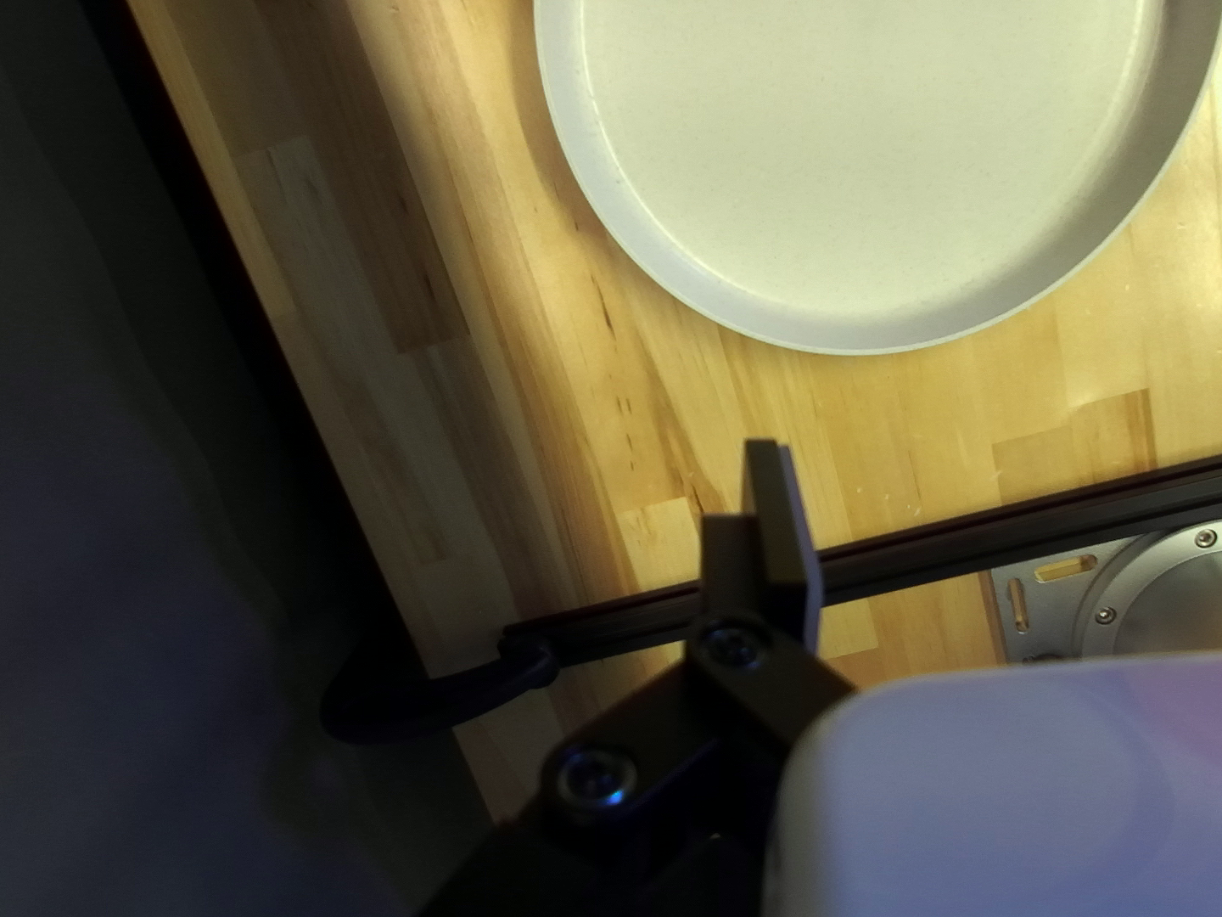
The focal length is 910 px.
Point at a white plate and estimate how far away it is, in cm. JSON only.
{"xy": [862, 164], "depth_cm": 36.1}
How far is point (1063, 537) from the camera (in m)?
0.414
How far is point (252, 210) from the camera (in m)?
0.379
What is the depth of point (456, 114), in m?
0.363
